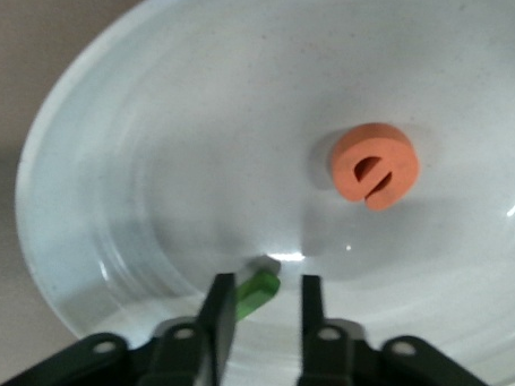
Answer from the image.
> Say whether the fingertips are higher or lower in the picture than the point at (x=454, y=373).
higher
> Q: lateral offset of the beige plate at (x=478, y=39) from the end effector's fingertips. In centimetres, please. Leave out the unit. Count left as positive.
-5.7
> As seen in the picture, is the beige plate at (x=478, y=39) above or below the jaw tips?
above
